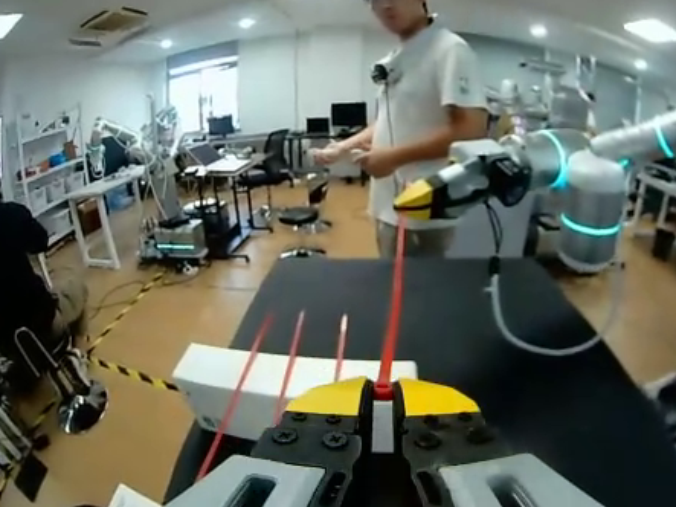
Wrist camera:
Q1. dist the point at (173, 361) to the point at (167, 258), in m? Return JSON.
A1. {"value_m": 1.28}

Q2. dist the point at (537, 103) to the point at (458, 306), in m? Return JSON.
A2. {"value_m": 2.10}

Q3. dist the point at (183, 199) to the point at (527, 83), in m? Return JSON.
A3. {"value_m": 5.50}

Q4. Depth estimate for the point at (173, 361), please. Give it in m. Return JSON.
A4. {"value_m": 1.52}

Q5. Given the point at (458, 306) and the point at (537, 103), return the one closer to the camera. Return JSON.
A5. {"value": "point at (458, 306)"}

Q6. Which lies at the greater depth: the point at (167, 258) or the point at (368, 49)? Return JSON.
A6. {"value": "point at (368, 49)"}

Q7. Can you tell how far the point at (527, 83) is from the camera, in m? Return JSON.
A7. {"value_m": 3.90}

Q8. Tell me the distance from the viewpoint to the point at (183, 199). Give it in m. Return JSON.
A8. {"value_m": 4.30}

